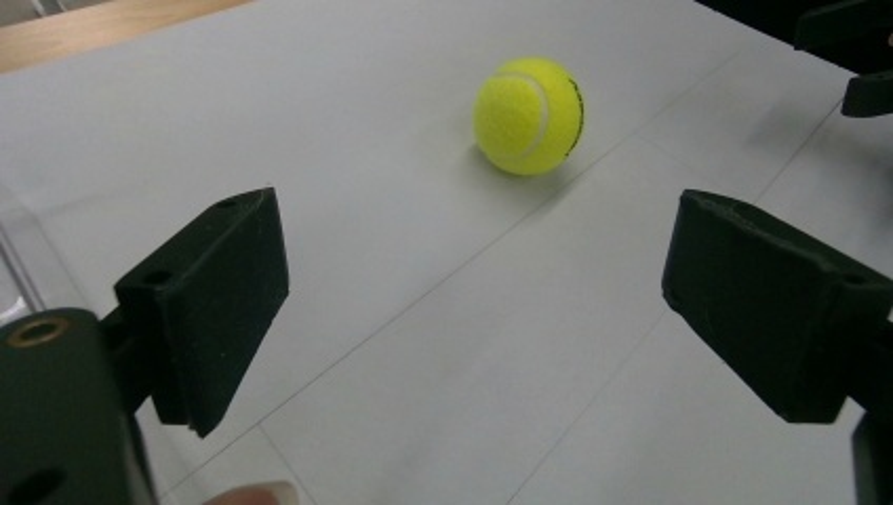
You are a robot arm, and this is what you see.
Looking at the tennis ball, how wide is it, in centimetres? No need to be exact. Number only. 6
